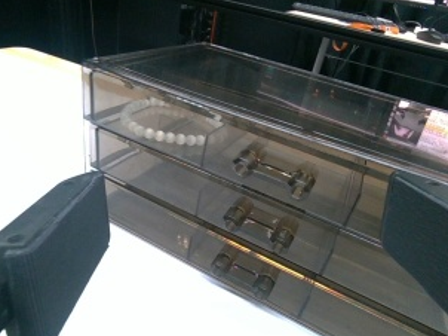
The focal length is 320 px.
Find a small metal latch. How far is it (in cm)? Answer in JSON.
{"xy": [270, 228], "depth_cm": 16.2}
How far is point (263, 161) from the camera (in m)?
0.15
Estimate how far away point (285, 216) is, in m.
0.16
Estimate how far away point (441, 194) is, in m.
0.08
